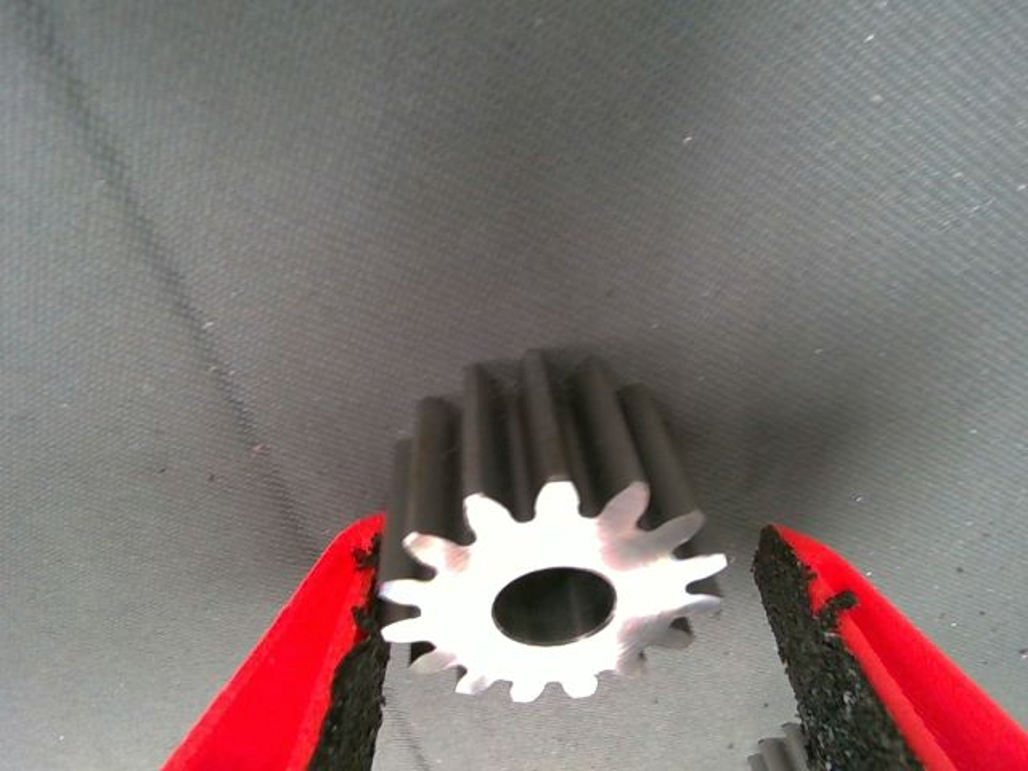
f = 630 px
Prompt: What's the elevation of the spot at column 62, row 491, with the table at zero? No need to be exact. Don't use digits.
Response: zero centimetres

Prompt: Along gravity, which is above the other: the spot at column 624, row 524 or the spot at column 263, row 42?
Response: the spot at column 624, row 524

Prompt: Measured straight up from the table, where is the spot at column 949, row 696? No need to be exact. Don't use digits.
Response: four centimetres

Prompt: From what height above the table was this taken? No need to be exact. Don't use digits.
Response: seven centimetres

